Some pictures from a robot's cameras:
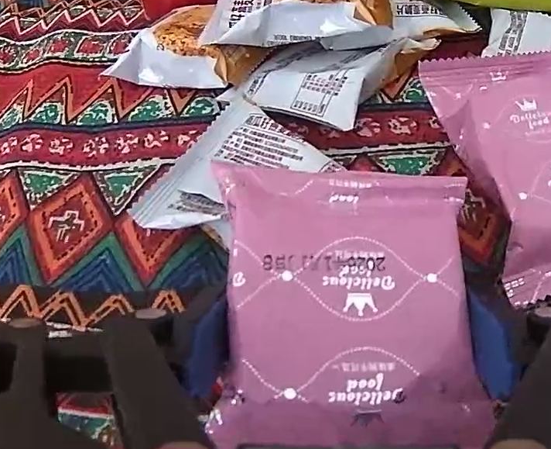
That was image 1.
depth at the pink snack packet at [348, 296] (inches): 5
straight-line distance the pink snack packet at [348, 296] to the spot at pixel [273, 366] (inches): 1
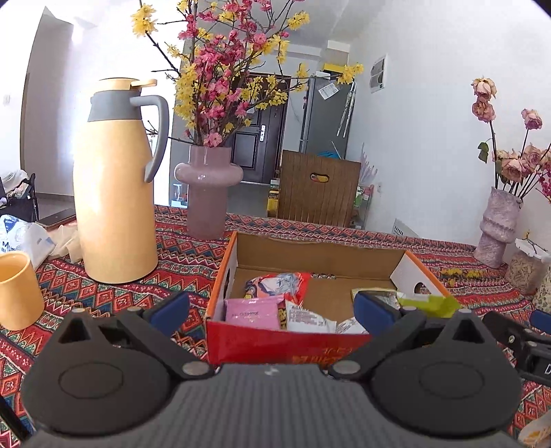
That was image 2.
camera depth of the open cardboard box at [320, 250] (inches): 17
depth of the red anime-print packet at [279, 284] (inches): 14
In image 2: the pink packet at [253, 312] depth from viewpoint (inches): 11
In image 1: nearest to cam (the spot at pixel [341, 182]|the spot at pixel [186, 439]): spot at pixel [186, 439]
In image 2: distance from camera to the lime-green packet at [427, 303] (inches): 11
